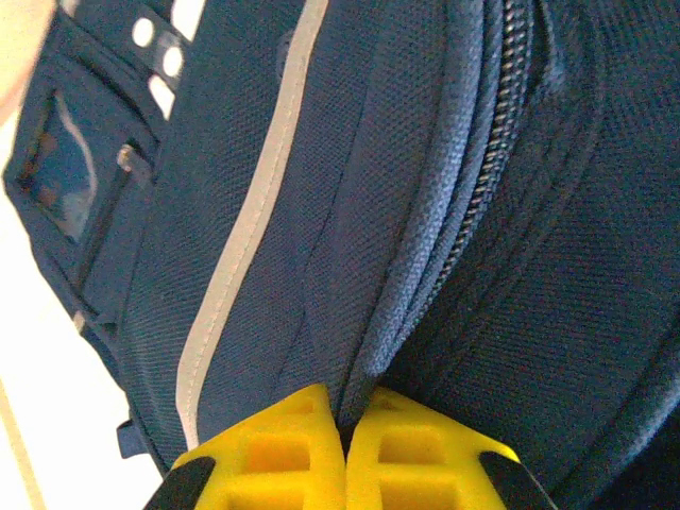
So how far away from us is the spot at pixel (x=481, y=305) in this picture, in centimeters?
8.3 cm.
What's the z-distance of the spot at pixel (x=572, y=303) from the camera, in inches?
3.1 in.
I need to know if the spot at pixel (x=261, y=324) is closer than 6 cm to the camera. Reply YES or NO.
NO.
